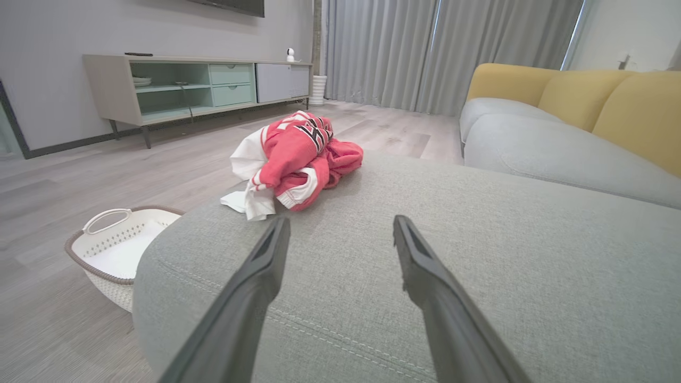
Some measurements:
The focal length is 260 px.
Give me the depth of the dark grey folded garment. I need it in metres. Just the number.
No dark grey folded garment in this image
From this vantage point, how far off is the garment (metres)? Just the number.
0.30
